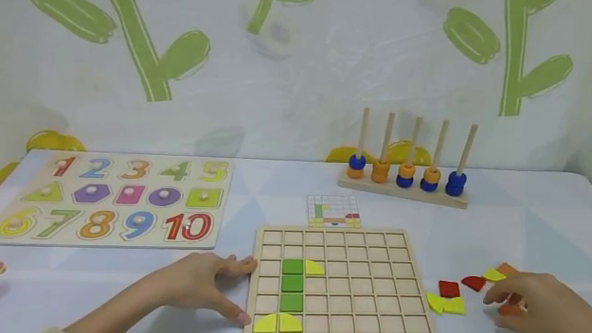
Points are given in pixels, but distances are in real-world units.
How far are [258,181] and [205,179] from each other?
8.4cm

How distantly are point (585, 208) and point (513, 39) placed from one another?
0.336m

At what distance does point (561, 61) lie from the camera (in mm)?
711

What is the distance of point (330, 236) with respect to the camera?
25.38 inches

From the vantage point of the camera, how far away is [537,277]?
1.522ft

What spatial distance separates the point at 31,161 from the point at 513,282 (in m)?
0.739

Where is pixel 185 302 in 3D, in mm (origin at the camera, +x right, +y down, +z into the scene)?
(-110, 152, 469)

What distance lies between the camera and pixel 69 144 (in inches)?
31.62

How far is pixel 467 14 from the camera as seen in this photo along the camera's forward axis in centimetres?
67.4

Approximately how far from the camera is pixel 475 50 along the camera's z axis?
2.301 feet

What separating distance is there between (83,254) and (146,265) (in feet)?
0.264

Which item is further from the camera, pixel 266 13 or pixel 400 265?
pixel 266 13

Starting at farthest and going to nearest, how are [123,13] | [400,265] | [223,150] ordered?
[223,150] → [123,13] → [400,265]

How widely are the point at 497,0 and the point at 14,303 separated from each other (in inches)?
31.25

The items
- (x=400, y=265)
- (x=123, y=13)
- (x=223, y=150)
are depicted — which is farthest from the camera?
(x=223, y=150)

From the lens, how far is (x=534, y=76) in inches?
28.57

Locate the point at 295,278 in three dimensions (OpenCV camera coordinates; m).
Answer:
(0.001, 0.157, 0.575)

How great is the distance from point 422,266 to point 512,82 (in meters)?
0.395

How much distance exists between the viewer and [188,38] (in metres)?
0.696

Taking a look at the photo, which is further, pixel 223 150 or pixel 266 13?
pixel 223 150

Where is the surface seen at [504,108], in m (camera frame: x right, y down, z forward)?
(0.375, -0.116, 0.762)

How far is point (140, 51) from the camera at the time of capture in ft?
2.319

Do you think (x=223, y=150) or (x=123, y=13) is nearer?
(x=123, y=13)
